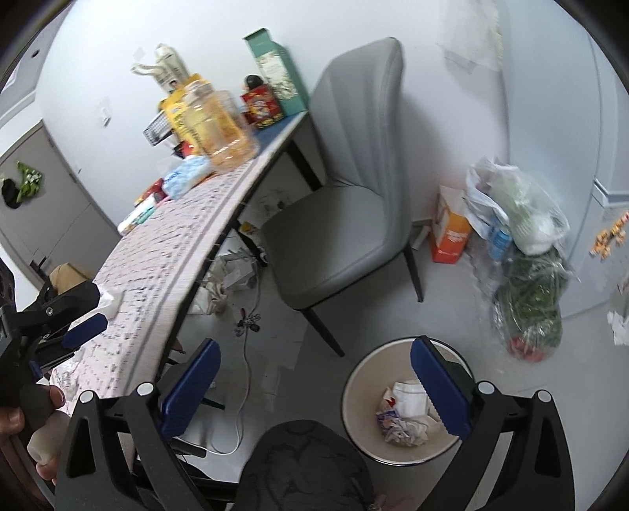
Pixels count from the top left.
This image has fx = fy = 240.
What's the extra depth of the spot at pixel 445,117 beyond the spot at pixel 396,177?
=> 19.4 centimetres, approximately.
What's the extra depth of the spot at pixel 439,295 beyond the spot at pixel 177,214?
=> 43.0 centimetres, approximately.
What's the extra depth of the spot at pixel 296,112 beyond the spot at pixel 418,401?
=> 19.2 centimetres, approximately.
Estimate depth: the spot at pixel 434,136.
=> The camera is 71.7 centimetres from the spot at pixel 434,136.
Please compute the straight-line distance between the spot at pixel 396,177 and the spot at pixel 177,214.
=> They're about 46.4 centimetres apart.
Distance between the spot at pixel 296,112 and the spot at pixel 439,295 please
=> My estimate is 86.6 centimetres.
